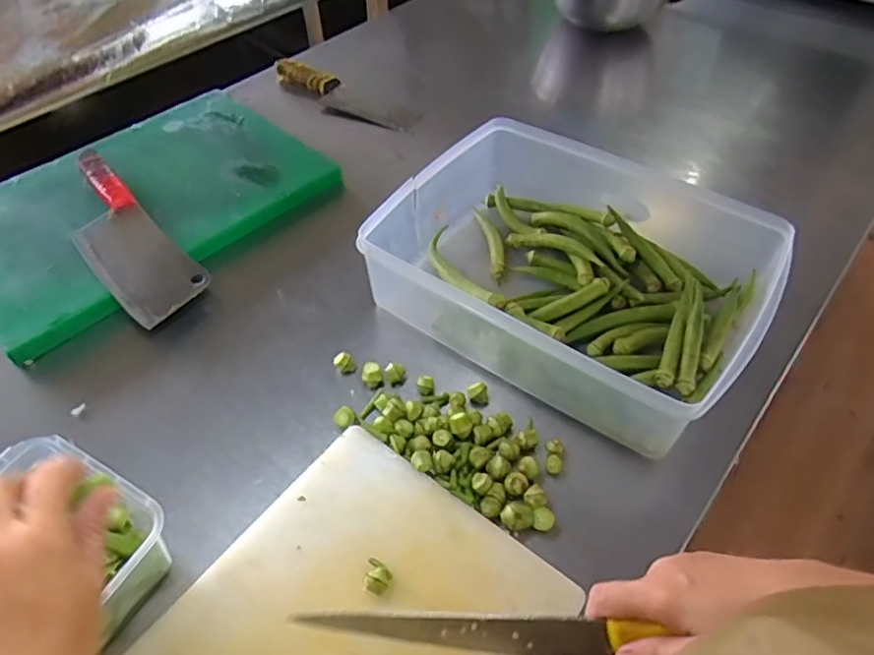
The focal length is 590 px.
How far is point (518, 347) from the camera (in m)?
0.578
